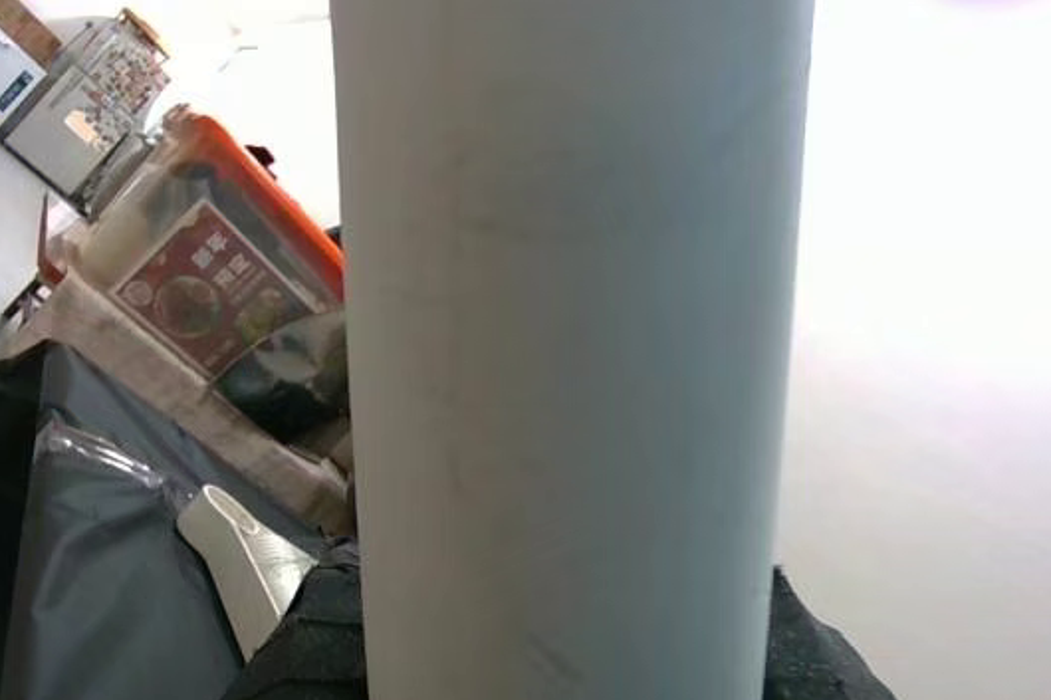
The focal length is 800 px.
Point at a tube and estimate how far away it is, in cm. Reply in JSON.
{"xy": [572, 165], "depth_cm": 5.6}
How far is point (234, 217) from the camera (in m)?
1.09
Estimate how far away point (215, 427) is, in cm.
112.8
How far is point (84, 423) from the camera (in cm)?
62.1
